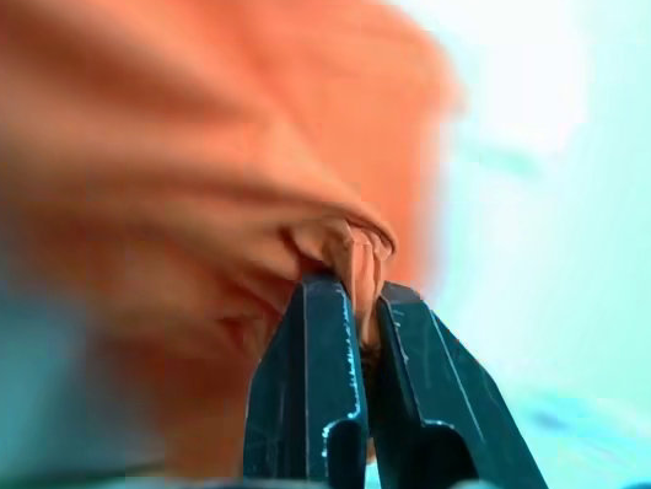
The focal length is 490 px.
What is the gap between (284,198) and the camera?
0.089 meters

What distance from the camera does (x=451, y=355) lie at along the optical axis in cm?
7.1

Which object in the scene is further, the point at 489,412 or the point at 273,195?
the point at 273,195

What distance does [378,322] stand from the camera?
78 mm

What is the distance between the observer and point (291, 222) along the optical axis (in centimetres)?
9.0

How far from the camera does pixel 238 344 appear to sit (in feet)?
0.359

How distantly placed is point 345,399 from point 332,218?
37 mm

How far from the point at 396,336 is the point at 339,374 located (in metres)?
0.012

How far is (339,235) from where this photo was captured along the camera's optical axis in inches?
3.47

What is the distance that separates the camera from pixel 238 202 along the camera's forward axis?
9.0 cm

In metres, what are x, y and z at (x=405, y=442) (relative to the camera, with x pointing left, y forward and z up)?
(-0.010, 0.062, -0.026)

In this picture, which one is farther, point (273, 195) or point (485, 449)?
point (273, 195)

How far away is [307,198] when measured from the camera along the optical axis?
0.089m

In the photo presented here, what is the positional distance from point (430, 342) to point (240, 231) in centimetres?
4.1

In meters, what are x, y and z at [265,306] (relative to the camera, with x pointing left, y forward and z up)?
(0.012, 0.098, -0.013)

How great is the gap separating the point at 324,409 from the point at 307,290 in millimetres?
23

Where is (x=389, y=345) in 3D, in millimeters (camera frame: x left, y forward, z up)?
(-10, 72, -15)

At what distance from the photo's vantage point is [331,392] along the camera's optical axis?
0.062 m
